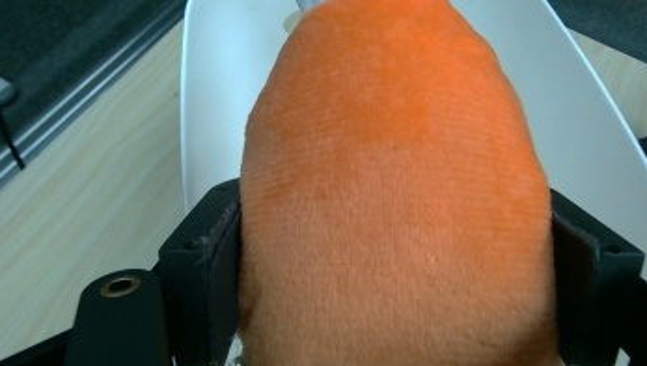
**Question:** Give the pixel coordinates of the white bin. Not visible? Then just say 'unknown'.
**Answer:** (590, 131)

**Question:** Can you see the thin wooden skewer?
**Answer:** Nope.

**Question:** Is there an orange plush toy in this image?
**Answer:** Yep.

